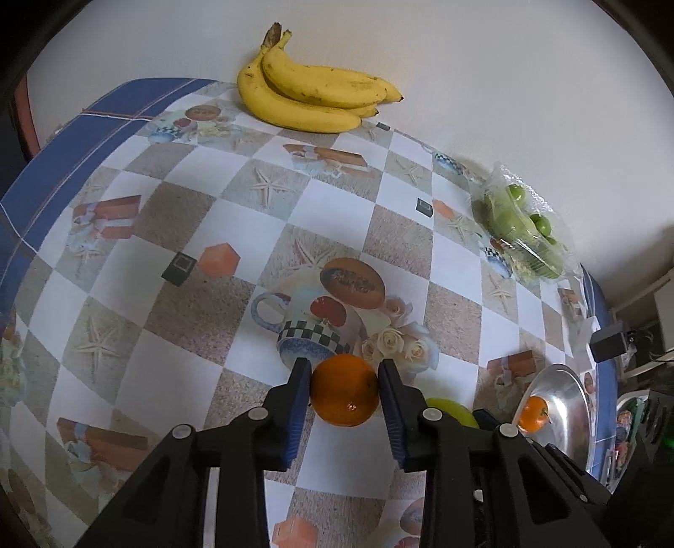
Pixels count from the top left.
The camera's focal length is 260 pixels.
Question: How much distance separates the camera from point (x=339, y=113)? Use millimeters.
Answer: 255 mm

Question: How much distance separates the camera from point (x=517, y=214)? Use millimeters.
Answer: 255 mm

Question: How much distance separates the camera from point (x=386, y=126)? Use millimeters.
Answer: 332 mm

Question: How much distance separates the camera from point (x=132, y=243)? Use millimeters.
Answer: 157 mm

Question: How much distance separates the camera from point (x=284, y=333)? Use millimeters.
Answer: 172 mm

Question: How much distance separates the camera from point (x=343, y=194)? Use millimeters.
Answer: 237 mm

